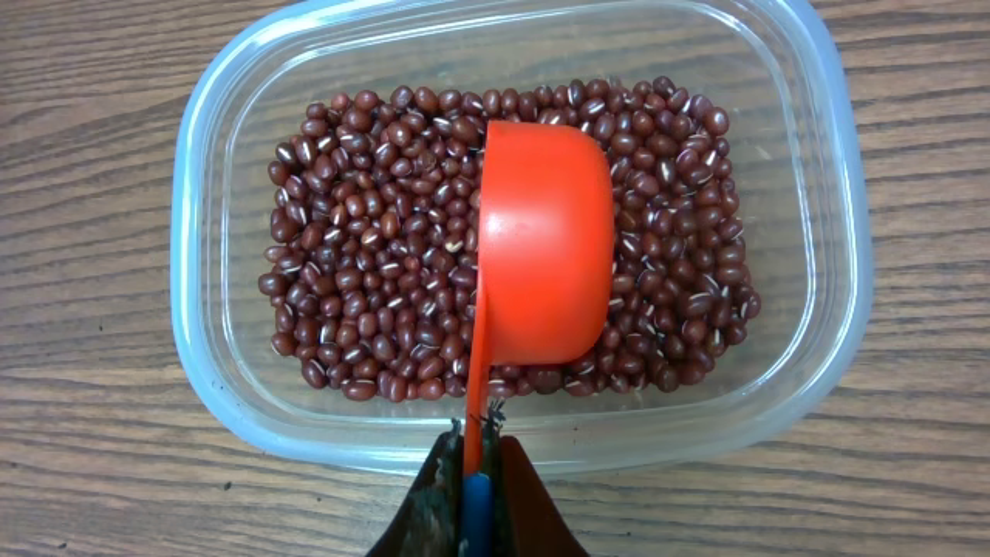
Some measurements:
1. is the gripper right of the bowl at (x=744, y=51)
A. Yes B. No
B
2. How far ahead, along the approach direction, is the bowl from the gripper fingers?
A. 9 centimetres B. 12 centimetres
B
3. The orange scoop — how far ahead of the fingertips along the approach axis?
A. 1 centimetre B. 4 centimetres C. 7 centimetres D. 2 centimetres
D
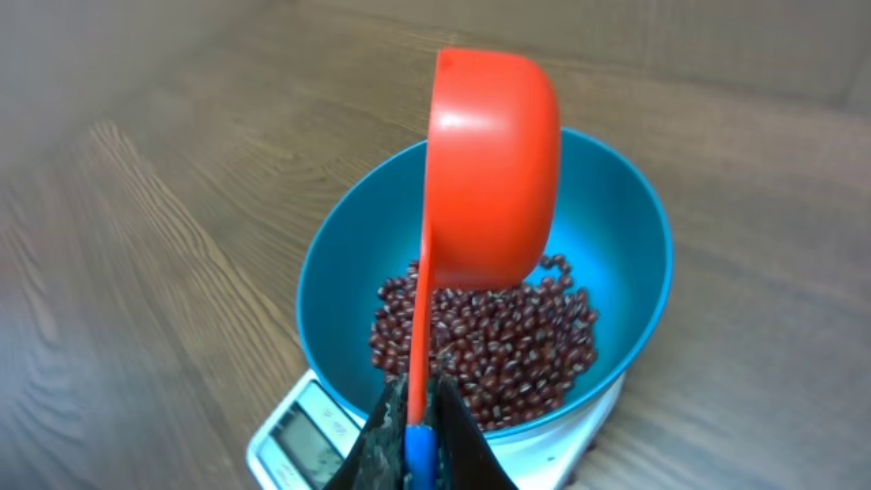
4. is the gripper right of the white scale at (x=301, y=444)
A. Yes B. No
A
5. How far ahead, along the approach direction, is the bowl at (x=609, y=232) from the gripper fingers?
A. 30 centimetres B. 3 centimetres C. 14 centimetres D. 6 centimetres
C
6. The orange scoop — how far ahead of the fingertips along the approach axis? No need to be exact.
3 centimetres
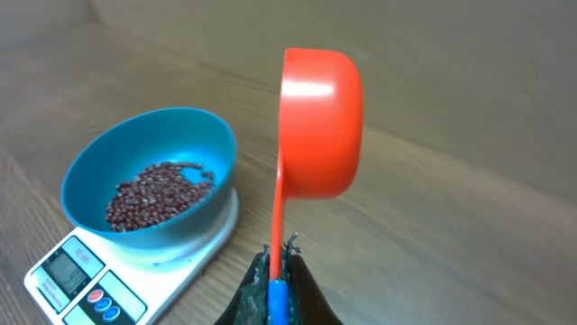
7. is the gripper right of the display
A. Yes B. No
A
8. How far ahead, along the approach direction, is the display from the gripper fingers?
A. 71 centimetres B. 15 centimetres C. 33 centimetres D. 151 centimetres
B
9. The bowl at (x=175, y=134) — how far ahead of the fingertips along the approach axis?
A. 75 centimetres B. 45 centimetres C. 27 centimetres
C
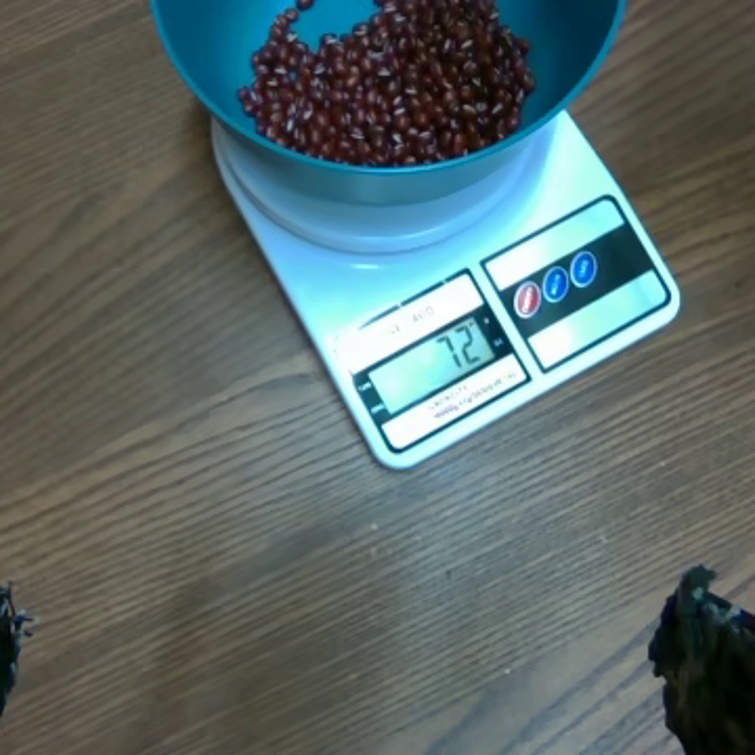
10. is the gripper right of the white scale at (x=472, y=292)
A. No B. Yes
A
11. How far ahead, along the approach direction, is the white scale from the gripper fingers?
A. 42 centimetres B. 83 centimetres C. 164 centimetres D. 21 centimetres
D
